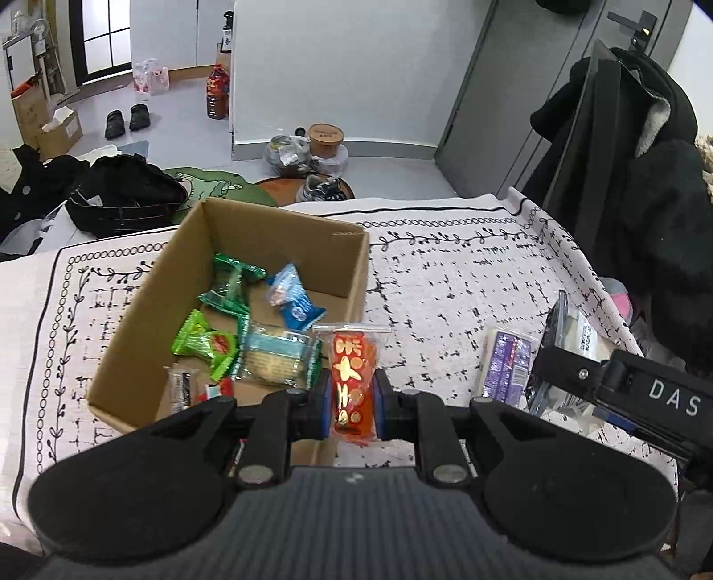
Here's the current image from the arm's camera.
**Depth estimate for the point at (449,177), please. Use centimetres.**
~140.6 centimetres

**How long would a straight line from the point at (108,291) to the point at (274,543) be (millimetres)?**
~368 millimetres

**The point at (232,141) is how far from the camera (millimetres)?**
~1213 millimetres

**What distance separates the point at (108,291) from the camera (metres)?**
~0.297 metres

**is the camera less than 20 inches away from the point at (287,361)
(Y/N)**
Y

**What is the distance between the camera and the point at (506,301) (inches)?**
~14.5 inches

